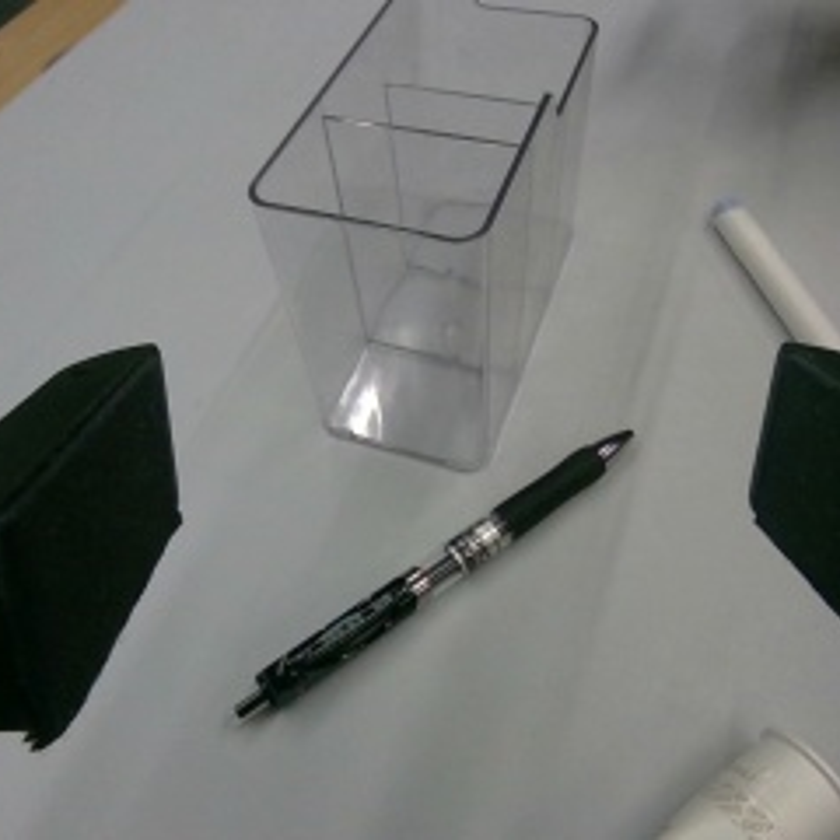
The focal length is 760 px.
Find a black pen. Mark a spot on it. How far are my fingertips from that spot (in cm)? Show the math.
Where the fingertips would meet: pixel (476, 433), depth ~ 11.2 cm
Black pen: pixel (281, 680), depth ~ 20.9 cm
Ahead = object depth - fingertip depth = 20.9 - 11.2 = 9.7 cm
Right of the fingertips ~ -4.5 cm
Down from the fingertips ~ 7.0 cm
Straight-line distance = sqrt(ahead**2 + right**2 + down**2) = sqrt(9.7**2 + (-4.5)**2 + 7.0**2) = 12.8 cm
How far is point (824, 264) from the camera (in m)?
0.290
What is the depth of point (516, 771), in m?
0.201
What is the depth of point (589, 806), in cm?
19.5
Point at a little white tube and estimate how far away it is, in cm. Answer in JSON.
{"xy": [736, 225], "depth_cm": 29.2}
